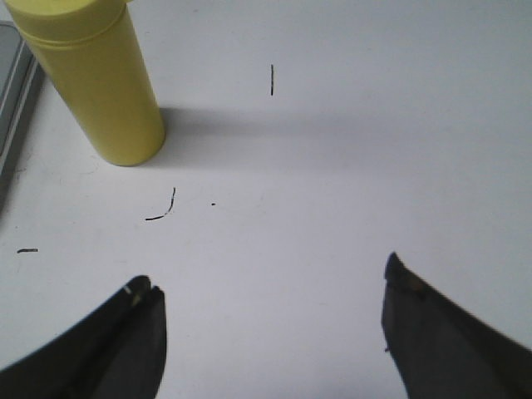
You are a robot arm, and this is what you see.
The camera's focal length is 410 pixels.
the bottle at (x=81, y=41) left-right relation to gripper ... Left
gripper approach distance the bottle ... 150 millimetres
